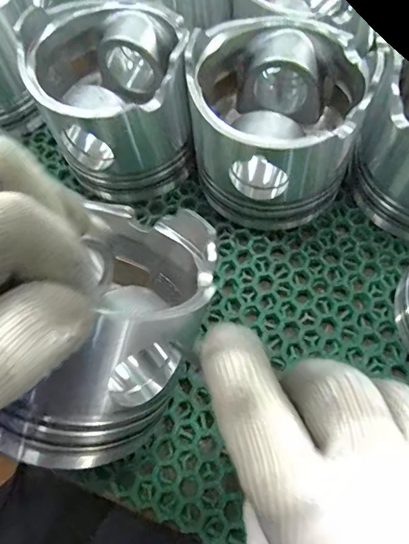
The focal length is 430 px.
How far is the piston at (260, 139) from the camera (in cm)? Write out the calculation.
Opposite edges: (275, 16), (275, 230)
Physical span ≈ 12.4 cm
Span in pixels = 230 − 16 = 214 px
Depth = focal length × physical span / span in pixels = 430 × 12.4 / 214 = 24.9 cm
